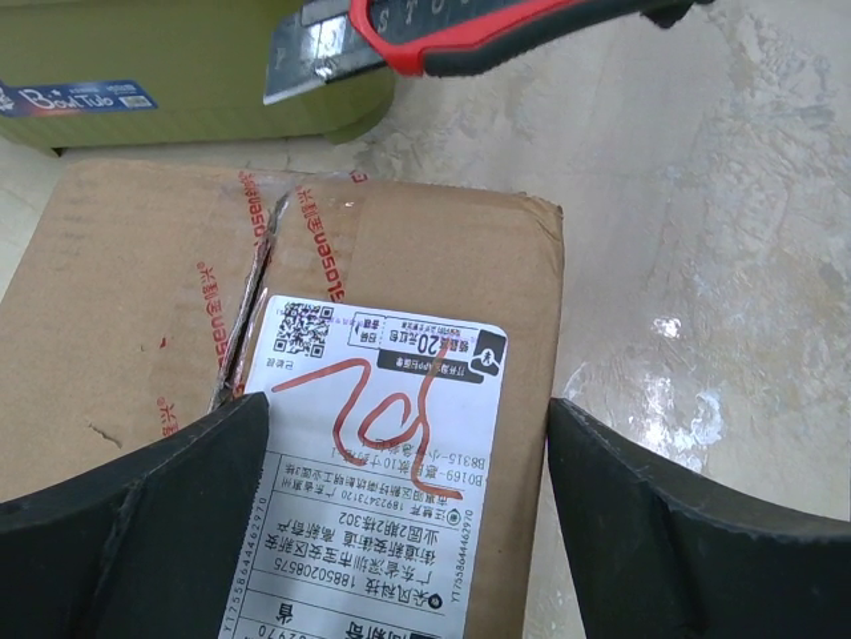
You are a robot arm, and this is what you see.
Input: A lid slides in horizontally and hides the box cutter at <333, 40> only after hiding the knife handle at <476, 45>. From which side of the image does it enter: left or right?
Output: Right.
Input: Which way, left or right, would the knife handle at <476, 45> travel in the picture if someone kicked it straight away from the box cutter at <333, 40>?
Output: Right.
